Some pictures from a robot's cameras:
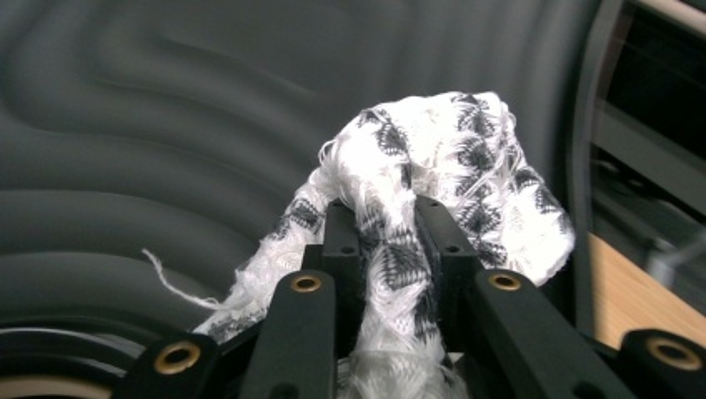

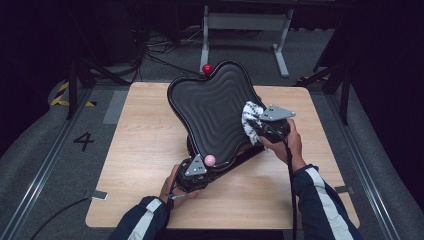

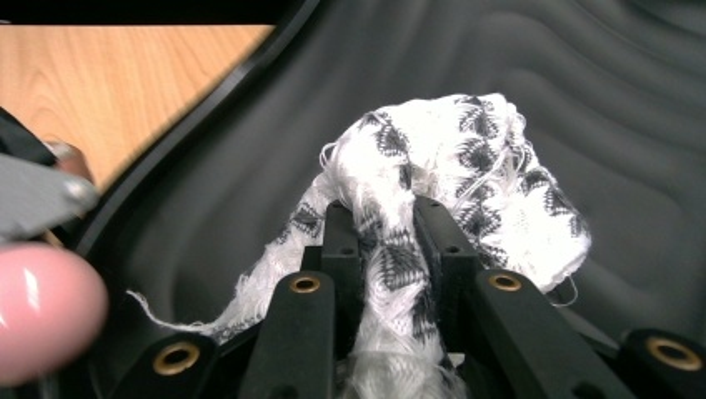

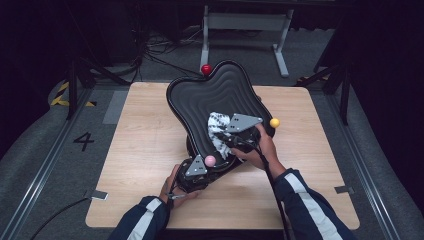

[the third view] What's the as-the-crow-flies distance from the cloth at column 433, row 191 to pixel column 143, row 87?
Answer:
318 millimeters
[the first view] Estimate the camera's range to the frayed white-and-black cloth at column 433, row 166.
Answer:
108 millimeters
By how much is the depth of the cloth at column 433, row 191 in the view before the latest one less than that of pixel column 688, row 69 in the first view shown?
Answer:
1120 millimeters
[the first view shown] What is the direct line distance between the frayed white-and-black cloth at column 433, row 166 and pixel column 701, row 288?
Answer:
1859 millimeters
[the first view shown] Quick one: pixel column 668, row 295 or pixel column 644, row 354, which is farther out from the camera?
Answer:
Pixel column 668, row 295
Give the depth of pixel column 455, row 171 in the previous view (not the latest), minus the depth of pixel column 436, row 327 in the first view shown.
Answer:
27 millimeters
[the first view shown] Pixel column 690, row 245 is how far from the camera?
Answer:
1300 millimeters
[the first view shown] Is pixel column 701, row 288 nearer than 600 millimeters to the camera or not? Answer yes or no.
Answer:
No
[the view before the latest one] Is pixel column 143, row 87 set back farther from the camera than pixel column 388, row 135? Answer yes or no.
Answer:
Yes
